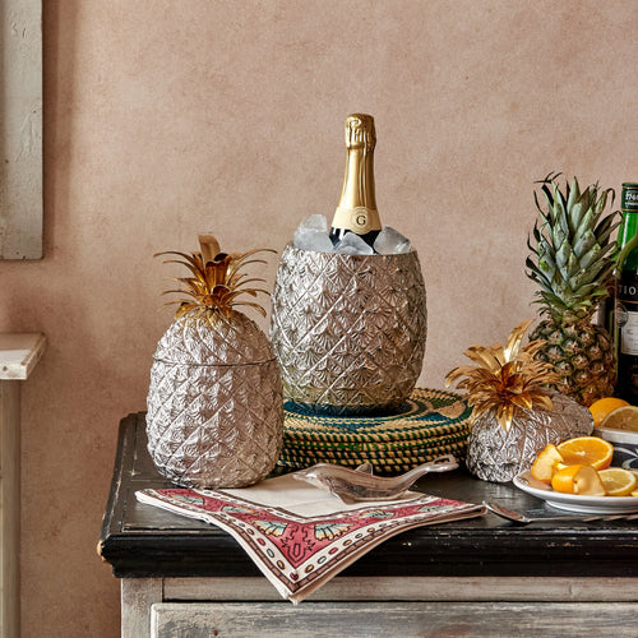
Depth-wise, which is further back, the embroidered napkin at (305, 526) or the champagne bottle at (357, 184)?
champagne bottle
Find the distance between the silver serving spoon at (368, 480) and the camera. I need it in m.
1.717
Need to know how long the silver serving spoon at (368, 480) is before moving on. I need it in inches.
7.3
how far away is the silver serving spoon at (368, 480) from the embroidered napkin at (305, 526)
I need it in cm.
15.0
